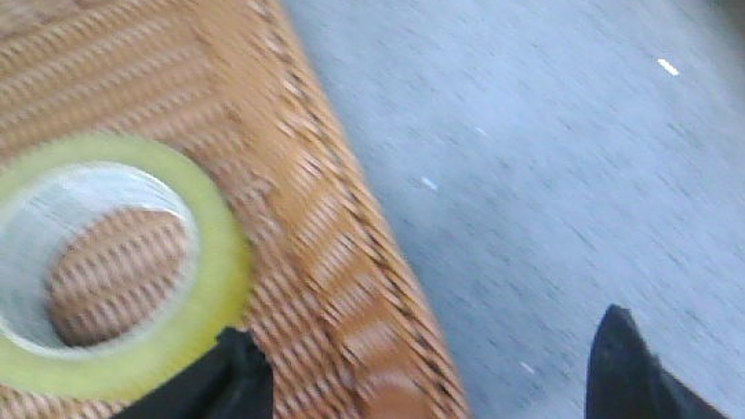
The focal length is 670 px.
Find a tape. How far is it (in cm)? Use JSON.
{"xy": [62, 186], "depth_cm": 28.7}
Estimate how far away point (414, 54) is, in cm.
38.7
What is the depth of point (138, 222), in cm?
33.5
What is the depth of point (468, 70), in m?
0.39
